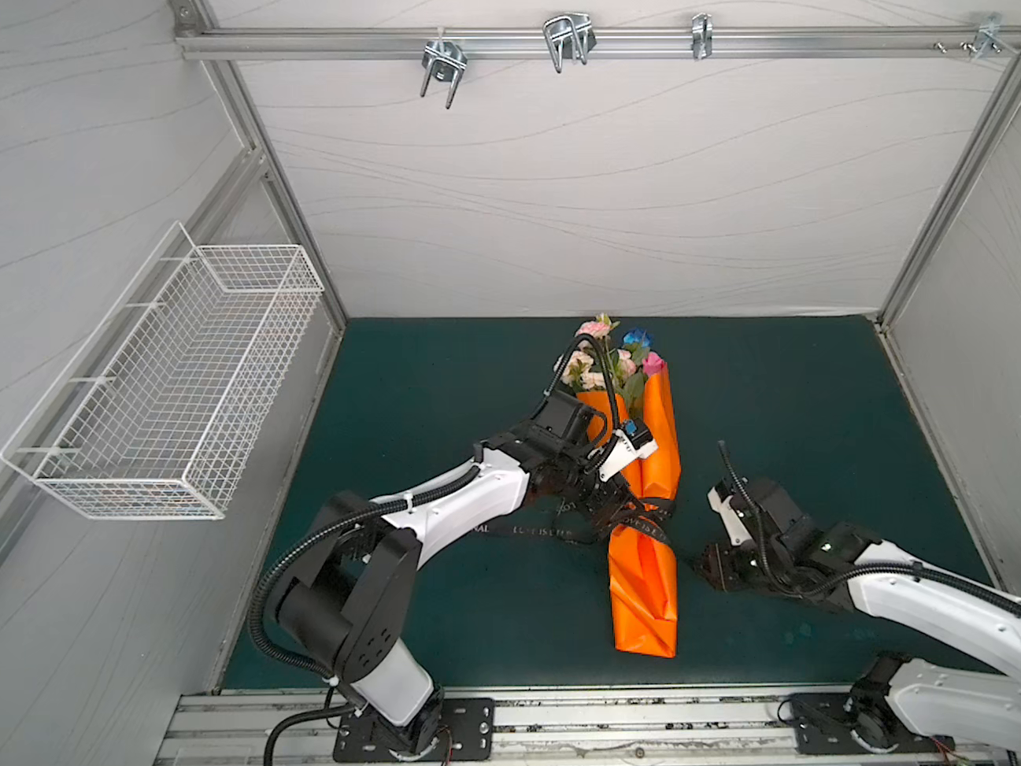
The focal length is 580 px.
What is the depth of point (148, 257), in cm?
69.0
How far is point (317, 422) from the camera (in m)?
1.071
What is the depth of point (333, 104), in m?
0.912
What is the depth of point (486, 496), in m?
0.575
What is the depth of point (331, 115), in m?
0.923
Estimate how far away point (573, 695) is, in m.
0.783
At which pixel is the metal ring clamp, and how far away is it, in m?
(702, 40), 0.800 m
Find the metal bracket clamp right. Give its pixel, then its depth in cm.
(989, 36), 78.2 cm
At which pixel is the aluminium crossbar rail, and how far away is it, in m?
(188, 42), 0.787 m
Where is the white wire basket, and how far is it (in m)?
(163, 411), 0.696 m
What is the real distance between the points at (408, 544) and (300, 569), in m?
0.094
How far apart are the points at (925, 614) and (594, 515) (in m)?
0.393
